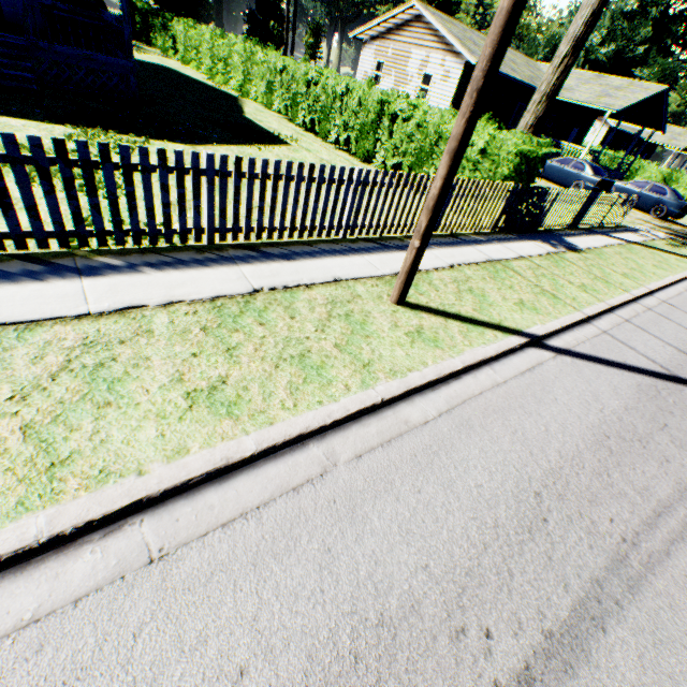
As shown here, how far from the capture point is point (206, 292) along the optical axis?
4.14 meters

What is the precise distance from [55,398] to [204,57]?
26908 mm

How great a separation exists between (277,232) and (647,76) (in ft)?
252

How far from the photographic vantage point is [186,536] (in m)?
2.23

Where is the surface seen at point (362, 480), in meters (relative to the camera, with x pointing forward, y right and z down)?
(2.83, 0.15, 1.13)

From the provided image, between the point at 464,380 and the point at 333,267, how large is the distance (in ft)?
8.62

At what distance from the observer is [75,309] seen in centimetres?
341

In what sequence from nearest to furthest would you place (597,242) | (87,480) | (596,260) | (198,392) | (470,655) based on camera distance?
(470,655) < (87,480) < (198,392) < (596,260) < (597,242)

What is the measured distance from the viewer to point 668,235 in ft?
51.7

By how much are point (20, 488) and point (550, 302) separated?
7.42 m

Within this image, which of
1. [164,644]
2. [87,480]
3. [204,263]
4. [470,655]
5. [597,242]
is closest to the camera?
[164,644]

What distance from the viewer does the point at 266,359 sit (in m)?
3.49

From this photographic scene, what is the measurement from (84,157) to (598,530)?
20.6ft

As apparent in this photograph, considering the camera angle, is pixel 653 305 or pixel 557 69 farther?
pixel 557 69

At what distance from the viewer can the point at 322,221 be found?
19.9 ft

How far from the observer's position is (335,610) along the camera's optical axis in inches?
83.1

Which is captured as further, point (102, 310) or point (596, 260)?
point (596, 260)

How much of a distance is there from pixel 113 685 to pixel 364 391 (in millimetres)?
2527

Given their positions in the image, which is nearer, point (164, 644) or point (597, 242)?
point (164, 644)

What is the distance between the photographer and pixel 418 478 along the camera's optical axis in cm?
297

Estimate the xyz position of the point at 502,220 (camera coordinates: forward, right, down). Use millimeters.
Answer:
(9398, 4361, -3363)

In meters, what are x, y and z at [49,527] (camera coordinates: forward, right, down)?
(2.00, -1.71, 1.07)

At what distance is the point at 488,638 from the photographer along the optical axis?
218 centimetres
